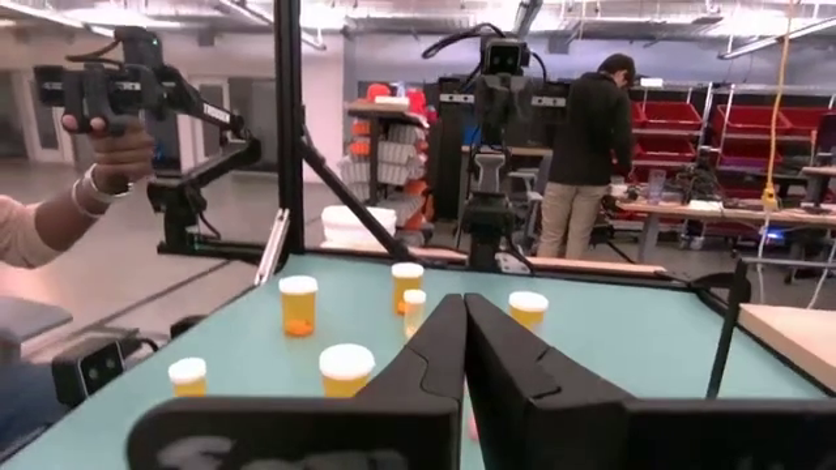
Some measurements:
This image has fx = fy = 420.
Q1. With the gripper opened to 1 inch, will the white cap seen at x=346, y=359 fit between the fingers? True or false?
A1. False.

